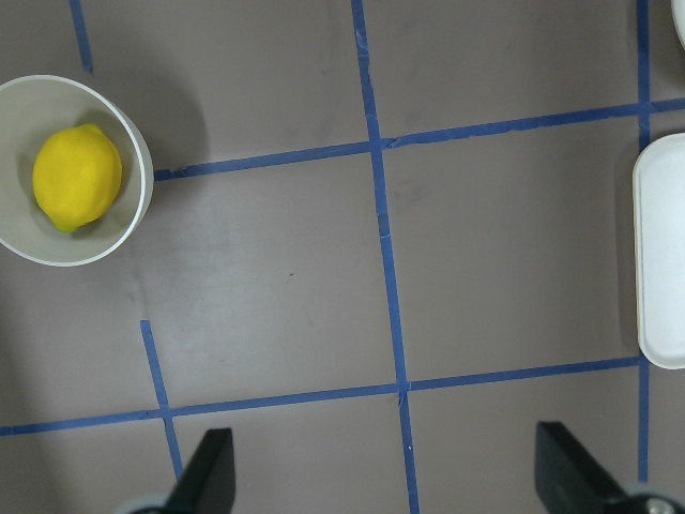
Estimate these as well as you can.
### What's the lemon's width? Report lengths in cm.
~7.7 centimetres.

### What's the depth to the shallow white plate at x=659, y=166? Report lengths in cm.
~44.2 centimetres.

